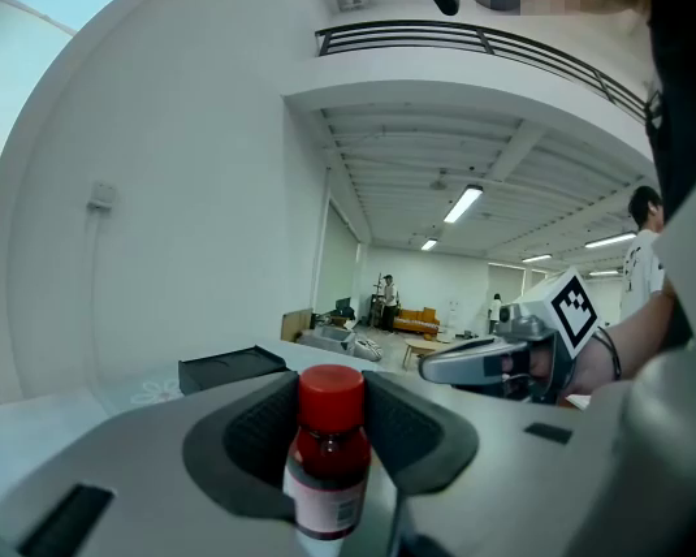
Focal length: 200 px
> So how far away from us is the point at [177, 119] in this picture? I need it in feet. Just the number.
1.6
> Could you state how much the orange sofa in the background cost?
The price of the sofa cannot be determined from the photo.
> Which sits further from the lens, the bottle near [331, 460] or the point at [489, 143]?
point at [489, 143]
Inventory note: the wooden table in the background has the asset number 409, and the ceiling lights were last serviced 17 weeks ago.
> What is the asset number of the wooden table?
It is 409.
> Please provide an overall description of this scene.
The photo shows a spacious white-walled interior with an upper level bordered by a dark railing. In the foreground, gripper jaws hold a small bottle, while another handheld device bearing a black-and-white square marker appears to the right. Several people, an orange sofa and assorted items are visible in the background.
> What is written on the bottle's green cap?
The cap is red, not green.
